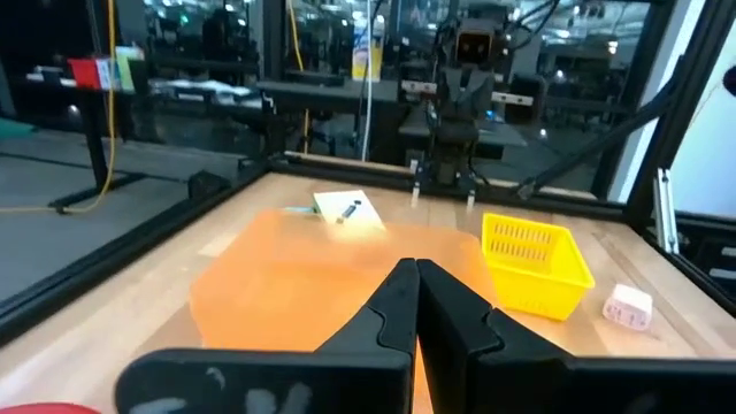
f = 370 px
Operator: between the surface at <362, 148> and the surface at <480, 317> which is further from camera
a) the surface at <480, 317>
b) the surface at <362, 148>
Robot: b)
Operator: Tell me: the surface at <123, 212> or the surface at <610, 166>, which is nearer the camera?
a) the surface at <123, 212>
b) the surface at <610, 166>
Robot: a)
Operator: What's the depth of the surface at <44, 220> in this frame?
a) 3.95 metres
b) 2.20 metres
Robot: b)
Operator: what's the real distance the surface at <362, 148> to the surface at <2, 131>
a) 4.23 metres
b) 2.92 metres
Robot: a)
Operator: What's the range from the camera to the surface at <2, 131>?
a) 3.47 metres
b) 7.06 metres
Robot: a)
Operator: Please report the distance between the lens and the surface at <610, 179>.
a) 3.36 metres
b) 1.58 metres
Robot: a)
